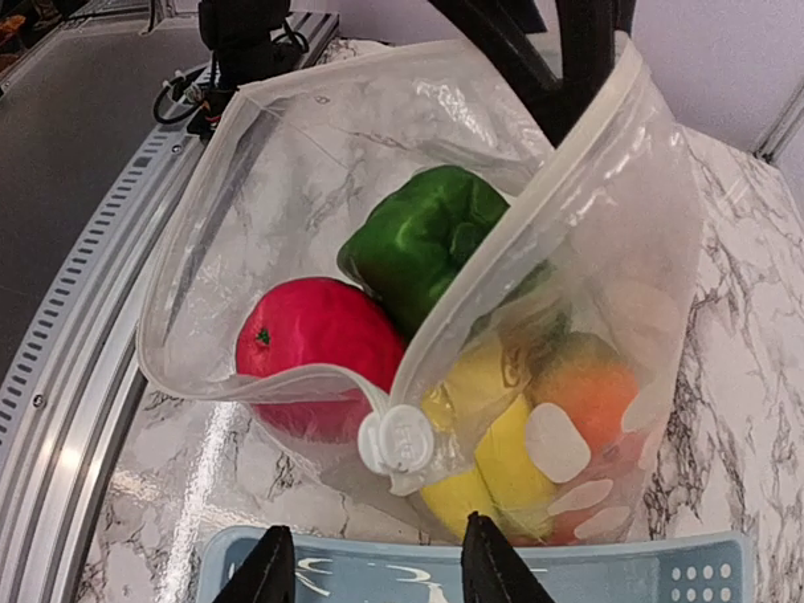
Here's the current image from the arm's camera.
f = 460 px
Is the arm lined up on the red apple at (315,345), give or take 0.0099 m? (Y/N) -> N.
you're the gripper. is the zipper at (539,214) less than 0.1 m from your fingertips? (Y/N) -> Y.
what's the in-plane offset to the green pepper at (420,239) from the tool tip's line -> Right: 0.019 m, up: 0.037 m.
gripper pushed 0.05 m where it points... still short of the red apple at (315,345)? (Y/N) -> Y.
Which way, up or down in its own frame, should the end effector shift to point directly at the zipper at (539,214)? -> Up.
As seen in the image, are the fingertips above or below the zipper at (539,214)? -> Below.
